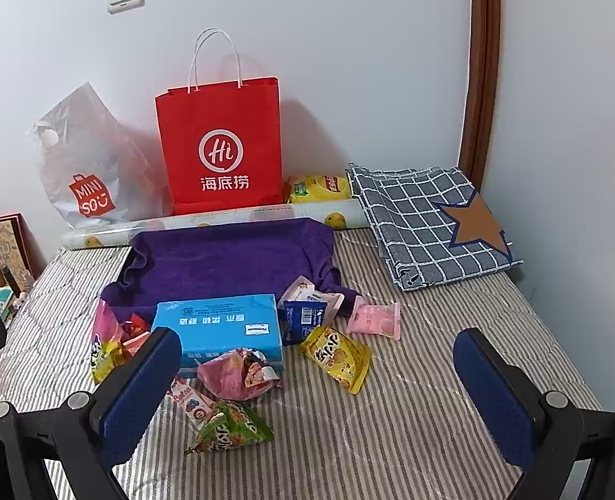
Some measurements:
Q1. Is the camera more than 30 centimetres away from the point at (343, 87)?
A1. Yes

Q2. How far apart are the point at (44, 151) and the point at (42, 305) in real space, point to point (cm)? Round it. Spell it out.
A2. Twenty-nine centimetres

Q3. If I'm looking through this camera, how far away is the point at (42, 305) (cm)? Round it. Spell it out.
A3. Forty-four centimetres

